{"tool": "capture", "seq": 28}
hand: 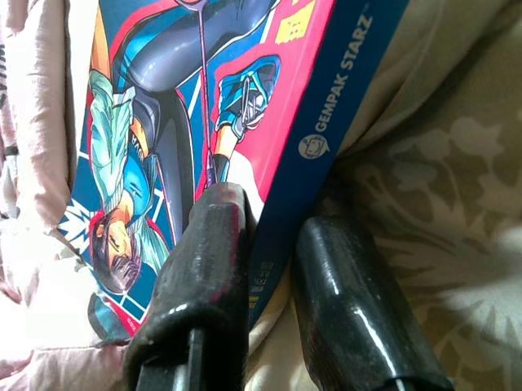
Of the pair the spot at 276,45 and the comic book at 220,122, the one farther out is the comic book at 220,122.
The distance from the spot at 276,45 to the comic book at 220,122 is 4.0cm.
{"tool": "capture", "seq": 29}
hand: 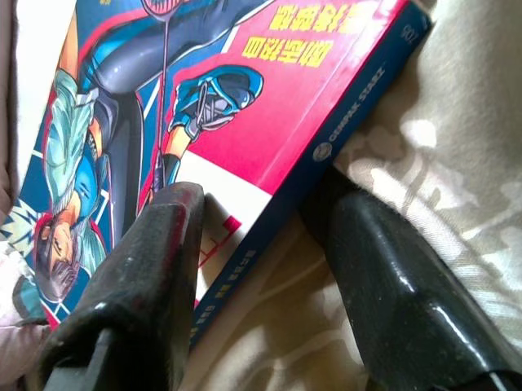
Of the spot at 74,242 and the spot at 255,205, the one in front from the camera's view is the spot at 255,205.
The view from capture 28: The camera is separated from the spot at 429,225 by 7.8cm.
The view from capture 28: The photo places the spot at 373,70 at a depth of 6.1cm.
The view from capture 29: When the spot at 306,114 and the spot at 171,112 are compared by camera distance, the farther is the spot at 171,112.
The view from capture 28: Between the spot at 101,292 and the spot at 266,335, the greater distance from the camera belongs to the spot at 101,292.
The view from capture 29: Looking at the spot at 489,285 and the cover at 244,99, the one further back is the cover at 244,99.
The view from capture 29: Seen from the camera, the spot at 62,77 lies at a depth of 19.0cm.
